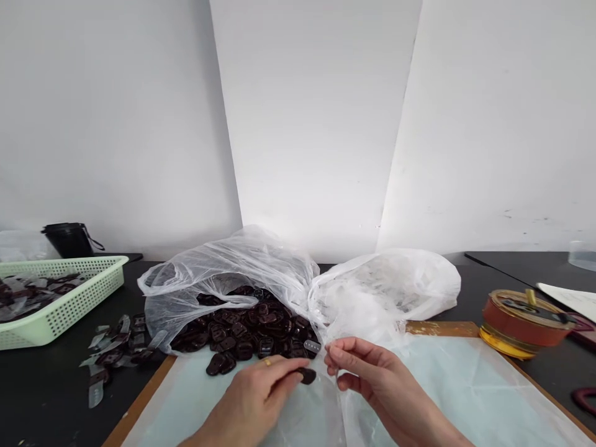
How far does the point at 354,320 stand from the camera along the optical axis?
0.35 metres

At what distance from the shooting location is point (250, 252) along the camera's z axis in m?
0.48

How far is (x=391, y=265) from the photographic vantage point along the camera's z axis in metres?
0.49

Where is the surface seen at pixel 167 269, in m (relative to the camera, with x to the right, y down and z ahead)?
(-0.324, 0.153, 0.471)

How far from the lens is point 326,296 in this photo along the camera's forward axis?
1.299ft

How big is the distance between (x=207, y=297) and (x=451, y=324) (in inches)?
20.72

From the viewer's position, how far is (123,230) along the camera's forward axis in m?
0.72

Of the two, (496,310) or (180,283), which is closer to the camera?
(496,310)

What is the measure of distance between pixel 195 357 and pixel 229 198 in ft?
1.65

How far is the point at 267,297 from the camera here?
1.472 feet

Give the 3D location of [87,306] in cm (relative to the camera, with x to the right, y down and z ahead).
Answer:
(-46.9, 24.6, 41.7)

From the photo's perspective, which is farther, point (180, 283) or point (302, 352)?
point (180, 283)

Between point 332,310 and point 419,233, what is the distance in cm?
53.9

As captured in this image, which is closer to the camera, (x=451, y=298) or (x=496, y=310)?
(x=496, y=310)

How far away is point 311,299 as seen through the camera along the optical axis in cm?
39.1

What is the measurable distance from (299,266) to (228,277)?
0.606 feet

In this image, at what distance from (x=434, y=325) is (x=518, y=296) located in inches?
6.27

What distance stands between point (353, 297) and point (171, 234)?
2.234 feet

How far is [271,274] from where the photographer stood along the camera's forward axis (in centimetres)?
42.1

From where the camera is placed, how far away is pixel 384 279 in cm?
49.0

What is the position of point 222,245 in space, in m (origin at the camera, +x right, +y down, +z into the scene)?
(-0.209, 0.083, 0.535)
